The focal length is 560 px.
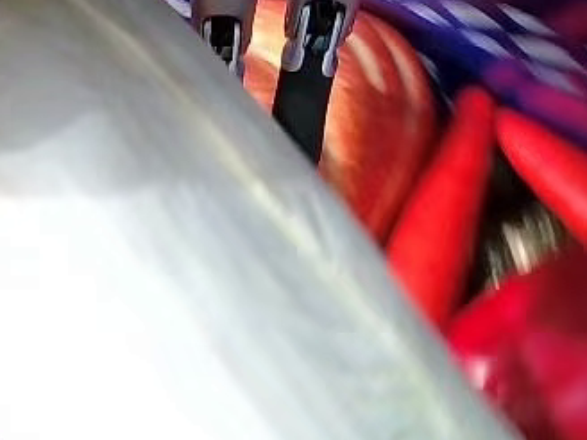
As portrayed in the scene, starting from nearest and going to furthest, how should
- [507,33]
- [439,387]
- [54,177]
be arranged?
1. [54,177]
2. [439,387]
3. [507,33]

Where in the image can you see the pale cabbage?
(178,353)

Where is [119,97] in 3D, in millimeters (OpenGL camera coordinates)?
(-25, 18, -78)

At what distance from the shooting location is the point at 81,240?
0.07 metres

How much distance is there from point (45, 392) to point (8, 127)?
3.9cm

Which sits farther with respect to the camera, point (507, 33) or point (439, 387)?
point (507, 33)

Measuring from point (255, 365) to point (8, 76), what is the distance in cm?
5.4

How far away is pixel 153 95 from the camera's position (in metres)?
0.08

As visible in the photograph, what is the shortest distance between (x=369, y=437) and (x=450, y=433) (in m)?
0.02

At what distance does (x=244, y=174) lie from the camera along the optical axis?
86 millimetres

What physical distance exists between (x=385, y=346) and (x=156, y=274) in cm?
4.1

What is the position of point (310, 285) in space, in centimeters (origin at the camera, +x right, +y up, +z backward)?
(0.2, -1.0, -9.0)

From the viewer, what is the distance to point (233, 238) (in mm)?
84

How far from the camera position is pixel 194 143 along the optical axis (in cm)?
8.3

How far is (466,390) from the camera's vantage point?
0.359ft

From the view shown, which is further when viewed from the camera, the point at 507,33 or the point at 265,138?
the point at 507,33

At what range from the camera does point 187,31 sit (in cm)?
9.0

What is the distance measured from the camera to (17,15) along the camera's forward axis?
2.89 inches
